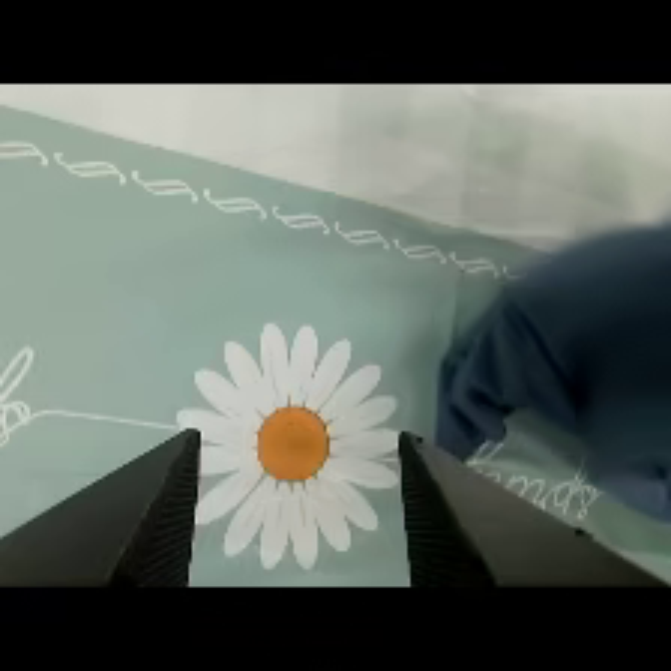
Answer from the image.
The camera is separated from the spot at pixel (369, 106) by thirty-nine centimetres.
The range from the camera to the spot at pixel (468, 295) is forty centimetres.
Measured from the camera, the spot at pixel (399, 423) is thirty-eight centimetres away.
Measured point to point, the spot at pixel (471, 325) and the spot at pixel (453, 217) are six centimetres apart.
From the look of it, the spot at pixel (453, 217) is forty centimetres from the camera.
